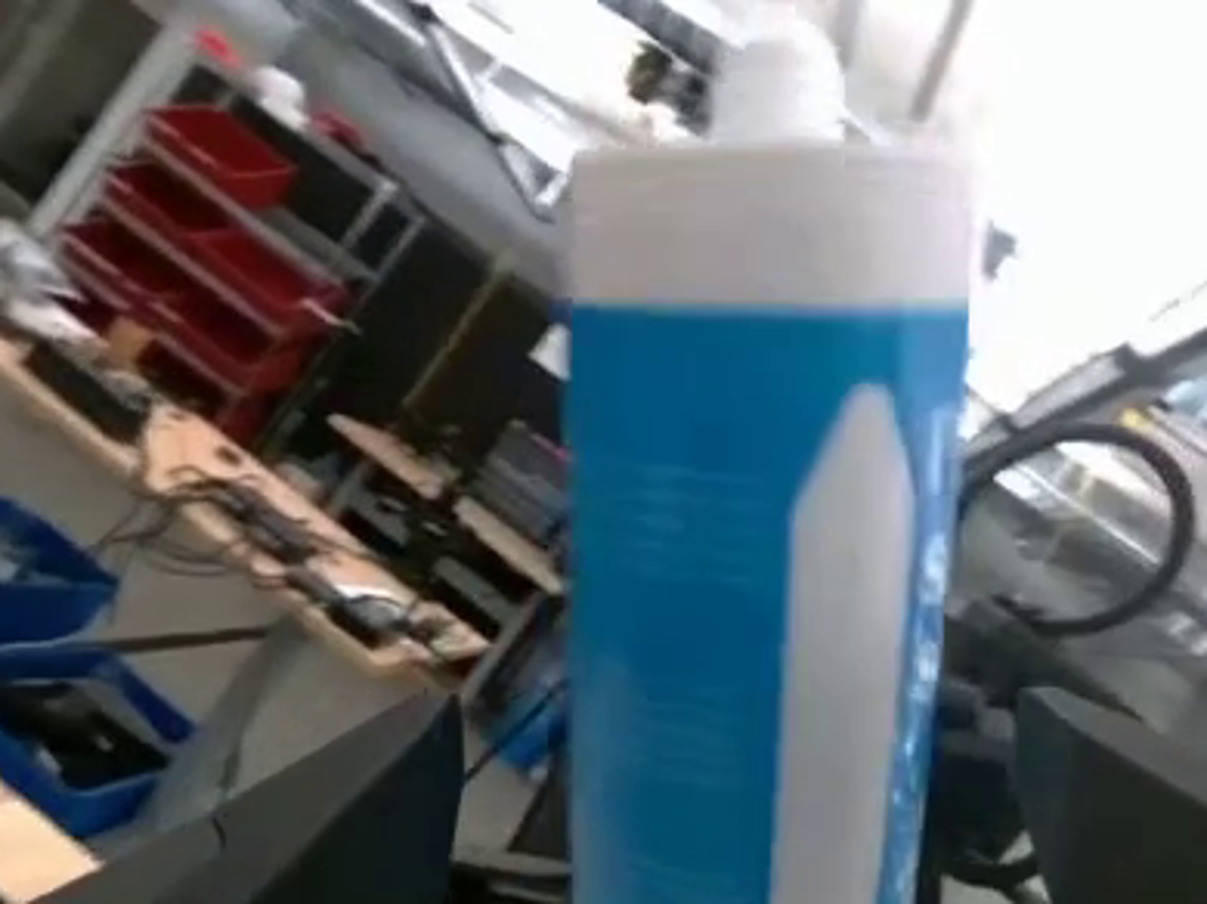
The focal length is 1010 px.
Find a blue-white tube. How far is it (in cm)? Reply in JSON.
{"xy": [775, 589], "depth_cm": 10.0}
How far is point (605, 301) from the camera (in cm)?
9.7
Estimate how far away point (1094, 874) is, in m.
0.09
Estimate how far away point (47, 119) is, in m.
4.56
